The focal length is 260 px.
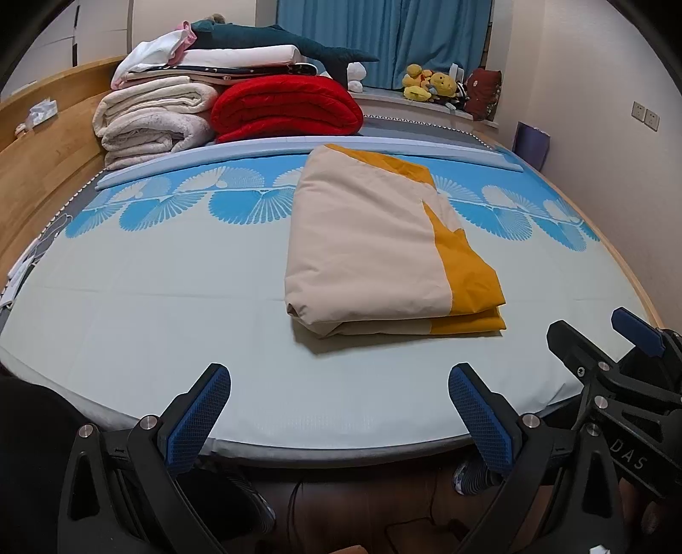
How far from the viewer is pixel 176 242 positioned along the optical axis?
433 millimetres

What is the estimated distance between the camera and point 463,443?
235 mm

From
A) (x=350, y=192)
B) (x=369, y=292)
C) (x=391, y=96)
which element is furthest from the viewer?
(x=391, y=96)

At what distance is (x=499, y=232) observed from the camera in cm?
52.9

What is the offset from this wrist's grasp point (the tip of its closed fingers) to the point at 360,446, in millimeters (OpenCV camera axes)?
(21, 121, 99)

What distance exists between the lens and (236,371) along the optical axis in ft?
0.91

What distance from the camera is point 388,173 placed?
44.0 centimetres

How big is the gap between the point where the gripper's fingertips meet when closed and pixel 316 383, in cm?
16.2

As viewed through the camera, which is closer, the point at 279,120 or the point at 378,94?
the point at 279,120

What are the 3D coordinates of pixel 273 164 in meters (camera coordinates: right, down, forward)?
(-0.189, -0.363, 0.684)

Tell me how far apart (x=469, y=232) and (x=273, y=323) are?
1.446 feet

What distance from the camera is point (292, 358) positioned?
0.29 metres

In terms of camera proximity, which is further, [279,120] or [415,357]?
[279,120]

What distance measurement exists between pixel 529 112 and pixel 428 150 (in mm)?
1091

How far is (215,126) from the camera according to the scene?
74.9 centimetres

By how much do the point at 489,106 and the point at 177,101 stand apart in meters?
1.61

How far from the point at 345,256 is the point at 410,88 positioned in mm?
1401

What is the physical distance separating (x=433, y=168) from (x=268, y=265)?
2.126ft

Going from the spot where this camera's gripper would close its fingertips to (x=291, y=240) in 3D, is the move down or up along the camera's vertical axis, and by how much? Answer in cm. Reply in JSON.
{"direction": "up", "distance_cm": 10.0}

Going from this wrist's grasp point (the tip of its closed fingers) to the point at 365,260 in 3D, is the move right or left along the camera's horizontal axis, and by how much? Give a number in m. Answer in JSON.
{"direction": "right", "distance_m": 0.031}

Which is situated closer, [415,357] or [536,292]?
[415,357]

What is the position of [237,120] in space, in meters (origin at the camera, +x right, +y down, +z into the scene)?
(-0.365, -0.609, 0.752)

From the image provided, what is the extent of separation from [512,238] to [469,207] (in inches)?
5.50

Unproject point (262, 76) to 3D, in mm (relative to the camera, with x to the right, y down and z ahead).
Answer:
(-289, -803, 717)

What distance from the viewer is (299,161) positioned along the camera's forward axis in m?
0.70

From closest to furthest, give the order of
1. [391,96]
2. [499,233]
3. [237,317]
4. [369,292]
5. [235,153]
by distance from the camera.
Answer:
[369,292]
[237,317]
[499,233]
[235,153]
[391,96]

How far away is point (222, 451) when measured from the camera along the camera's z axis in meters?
0.21
